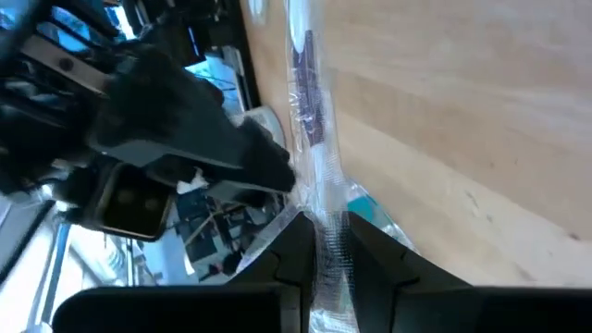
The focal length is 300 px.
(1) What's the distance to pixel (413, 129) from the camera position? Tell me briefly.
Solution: 25.2 cm or so.
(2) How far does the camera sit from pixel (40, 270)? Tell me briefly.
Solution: Somewhere near 329.0 cm.
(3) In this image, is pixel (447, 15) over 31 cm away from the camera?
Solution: no
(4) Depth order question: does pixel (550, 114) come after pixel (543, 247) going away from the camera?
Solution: no
